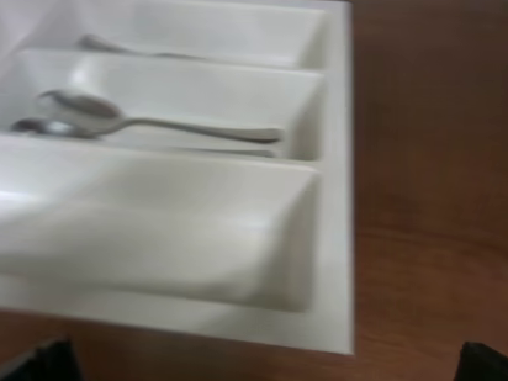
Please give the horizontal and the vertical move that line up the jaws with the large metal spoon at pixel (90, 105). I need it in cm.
14.1 to the left / 1.7 up

